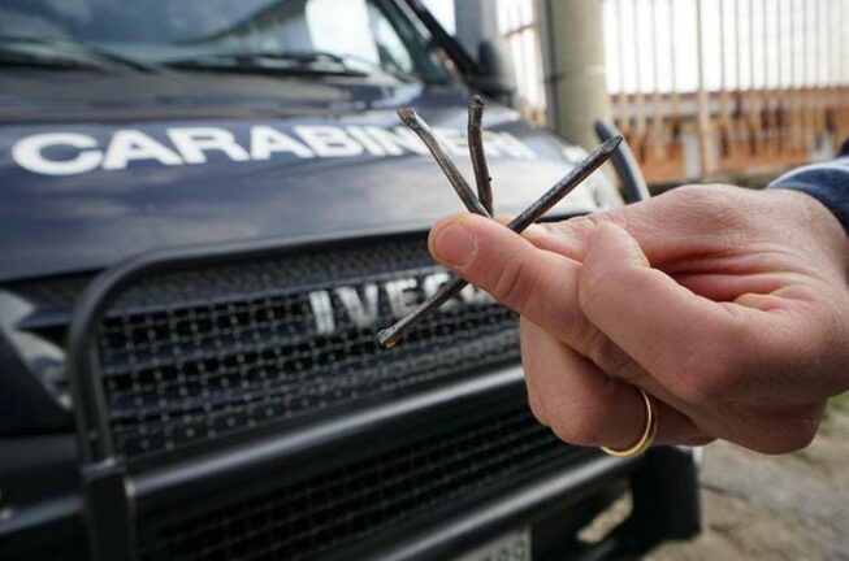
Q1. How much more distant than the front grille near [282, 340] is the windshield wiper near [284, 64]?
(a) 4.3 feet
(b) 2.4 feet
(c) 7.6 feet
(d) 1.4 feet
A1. b

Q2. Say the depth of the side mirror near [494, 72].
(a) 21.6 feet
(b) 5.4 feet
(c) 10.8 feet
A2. c

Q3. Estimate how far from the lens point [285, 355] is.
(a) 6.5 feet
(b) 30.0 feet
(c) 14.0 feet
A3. a

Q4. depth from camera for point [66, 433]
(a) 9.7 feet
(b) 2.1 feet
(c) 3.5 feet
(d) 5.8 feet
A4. d

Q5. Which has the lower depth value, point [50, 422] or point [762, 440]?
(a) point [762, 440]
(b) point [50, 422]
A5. a

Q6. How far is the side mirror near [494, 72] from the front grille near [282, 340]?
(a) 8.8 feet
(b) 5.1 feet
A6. b

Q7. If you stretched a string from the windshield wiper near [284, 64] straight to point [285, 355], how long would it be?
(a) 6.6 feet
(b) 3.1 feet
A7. b

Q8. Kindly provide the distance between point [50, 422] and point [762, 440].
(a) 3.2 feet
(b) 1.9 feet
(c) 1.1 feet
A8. a

